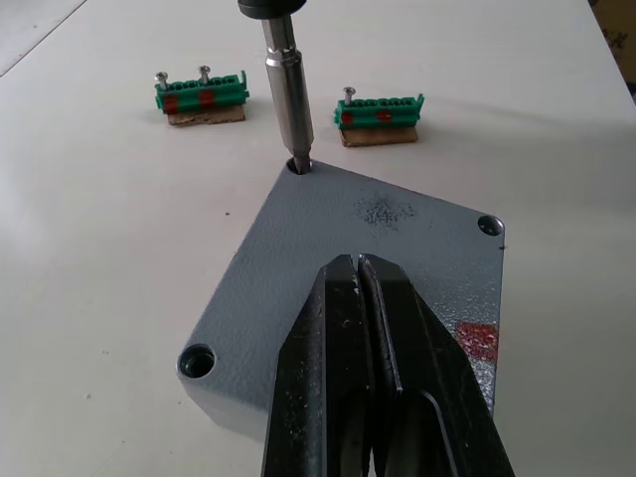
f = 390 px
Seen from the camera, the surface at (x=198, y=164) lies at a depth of 20.1cm.
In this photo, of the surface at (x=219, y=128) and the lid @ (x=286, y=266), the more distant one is the surface at (x=219, y=128).
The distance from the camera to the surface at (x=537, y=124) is 24.1cm.
